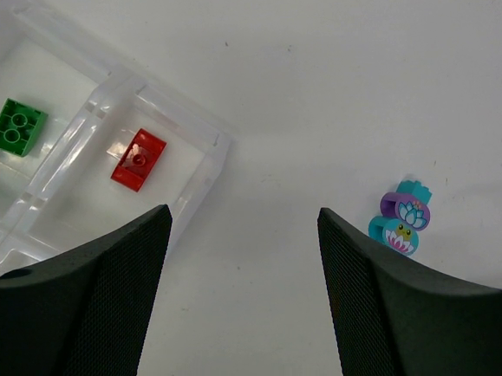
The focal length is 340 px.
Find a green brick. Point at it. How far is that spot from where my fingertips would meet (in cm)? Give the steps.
Where the fingertips would meet: pixel (242, 211), depth ~ 14.9 cm
Green brick: pixel (17, 125), depth ~ 32.1 cm
Ahead = object depth - fingertip depth = 32.1 - 14.9 = 17.2 cm
Right of the fingertips ~ -22.2 cm
Down from the fingertips ~ -6.2 cm
Straight-line distance = sqrt(ahead**2 + right**2 + down**2) = sqrt(17.2**2 + (-22.2)**2 + (-6.2)**2) = 28.8 cm
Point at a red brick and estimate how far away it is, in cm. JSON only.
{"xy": [140, 159], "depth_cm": 35.4}
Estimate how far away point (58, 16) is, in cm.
34.5
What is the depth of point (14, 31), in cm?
31.9
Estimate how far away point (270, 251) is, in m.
0.423
